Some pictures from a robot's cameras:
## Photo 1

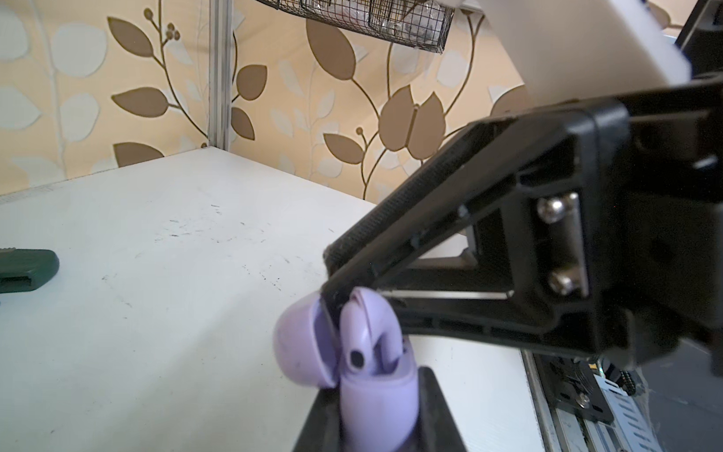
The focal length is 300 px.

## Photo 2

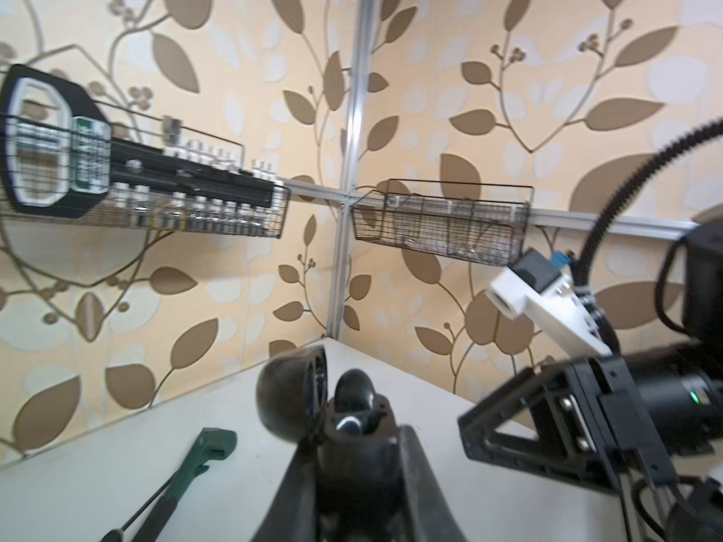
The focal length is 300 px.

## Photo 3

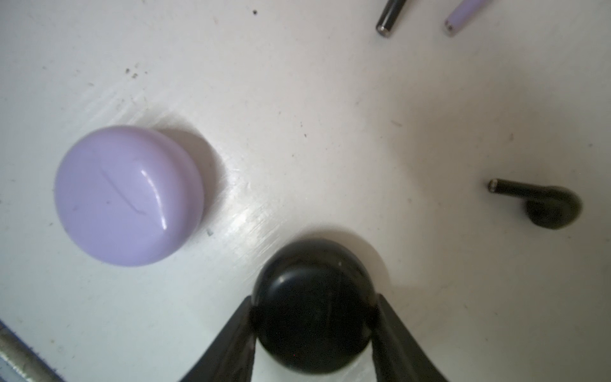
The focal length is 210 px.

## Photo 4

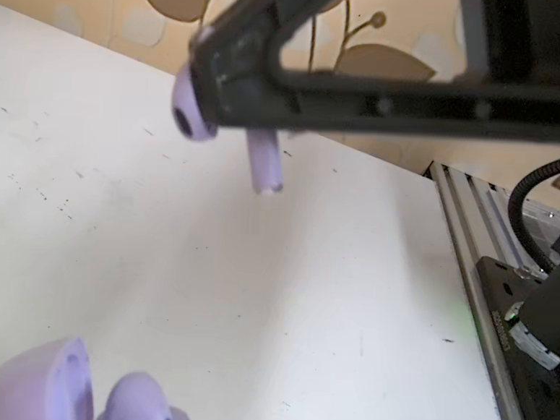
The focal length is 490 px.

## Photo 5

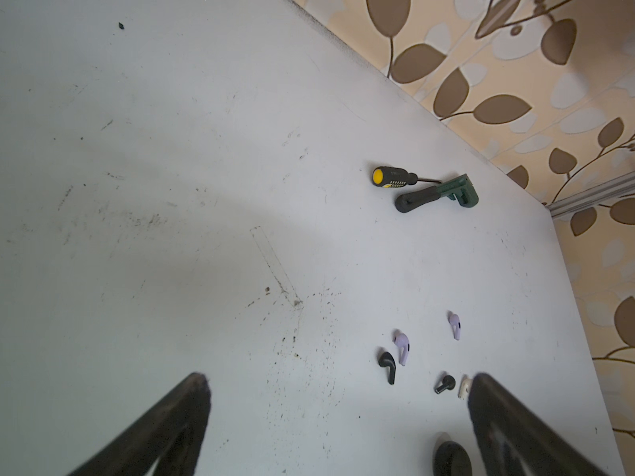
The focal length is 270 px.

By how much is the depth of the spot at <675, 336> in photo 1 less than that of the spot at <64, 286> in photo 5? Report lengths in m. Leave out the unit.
0.121
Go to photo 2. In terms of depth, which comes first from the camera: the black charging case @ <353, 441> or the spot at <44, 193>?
black charging case @ <353, 441>
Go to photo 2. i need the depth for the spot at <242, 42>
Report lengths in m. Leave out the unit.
0.595
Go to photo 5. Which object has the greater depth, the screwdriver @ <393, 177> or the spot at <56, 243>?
screwdriver @ <393, 177>
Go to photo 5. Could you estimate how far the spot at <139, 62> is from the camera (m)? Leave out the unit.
0.271
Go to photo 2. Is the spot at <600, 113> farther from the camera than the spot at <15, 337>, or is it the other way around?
spot at <600, 113>
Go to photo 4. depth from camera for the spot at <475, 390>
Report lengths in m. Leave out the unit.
0.371
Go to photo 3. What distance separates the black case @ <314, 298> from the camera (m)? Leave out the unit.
0.079
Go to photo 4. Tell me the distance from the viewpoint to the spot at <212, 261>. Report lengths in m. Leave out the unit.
0.360
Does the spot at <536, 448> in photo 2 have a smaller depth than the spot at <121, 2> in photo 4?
Yep.
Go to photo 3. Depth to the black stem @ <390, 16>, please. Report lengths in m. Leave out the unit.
0.082
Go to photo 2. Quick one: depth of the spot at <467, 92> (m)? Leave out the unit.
0.712
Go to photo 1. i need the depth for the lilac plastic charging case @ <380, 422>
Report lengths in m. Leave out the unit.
0.069
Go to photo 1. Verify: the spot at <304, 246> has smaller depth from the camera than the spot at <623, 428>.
Nope.
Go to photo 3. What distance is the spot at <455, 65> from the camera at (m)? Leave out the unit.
0.088
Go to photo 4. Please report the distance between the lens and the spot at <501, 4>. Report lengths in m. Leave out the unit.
0.107
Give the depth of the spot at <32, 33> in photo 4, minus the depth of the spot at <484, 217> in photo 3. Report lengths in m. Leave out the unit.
0.468
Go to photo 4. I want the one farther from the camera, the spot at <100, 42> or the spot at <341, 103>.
spot at <100, 42>
